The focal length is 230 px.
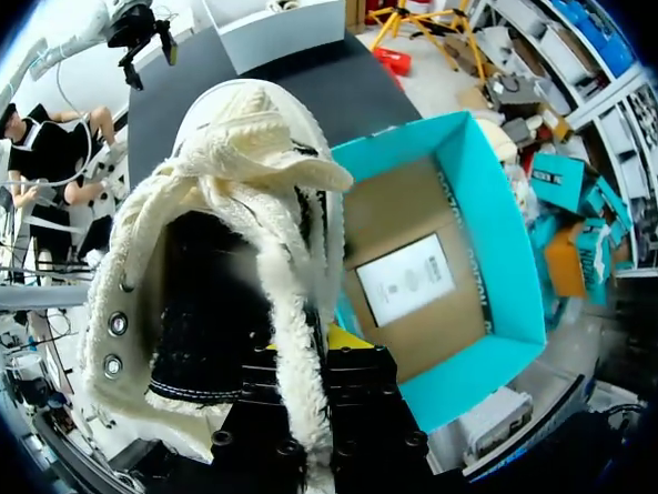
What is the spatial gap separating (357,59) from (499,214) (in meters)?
0.470

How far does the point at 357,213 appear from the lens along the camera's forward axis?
0.399 m

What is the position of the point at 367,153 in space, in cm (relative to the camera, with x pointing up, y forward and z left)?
(12.4, 29.3, -5.2)

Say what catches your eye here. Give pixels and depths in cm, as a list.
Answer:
- white label [404, 279]: 39.3 cm

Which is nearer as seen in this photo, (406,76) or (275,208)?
(275,208)

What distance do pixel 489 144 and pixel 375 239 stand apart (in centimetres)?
24.5

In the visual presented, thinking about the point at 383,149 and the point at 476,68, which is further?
the point at 476,68

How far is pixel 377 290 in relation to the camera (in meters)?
0.392

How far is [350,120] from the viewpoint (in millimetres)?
417

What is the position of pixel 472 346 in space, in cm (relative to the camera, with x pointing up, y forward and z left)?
(-19.9, 37.2, -28.5)

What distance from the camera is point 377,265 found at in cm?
39.5

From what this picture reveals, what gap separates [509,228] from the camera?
270 millimetres

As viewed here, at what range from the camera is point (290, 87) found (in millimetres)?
425

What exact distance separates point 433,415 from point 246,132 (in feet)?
1.279

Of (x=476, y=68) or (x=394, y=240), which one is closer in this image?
(x=394, y=240)

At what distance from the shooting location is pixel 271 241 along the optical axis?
7.2 cm

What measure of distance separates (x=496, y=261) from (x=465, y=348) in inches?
7.31

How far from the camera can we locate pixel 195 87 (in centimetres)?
43.0
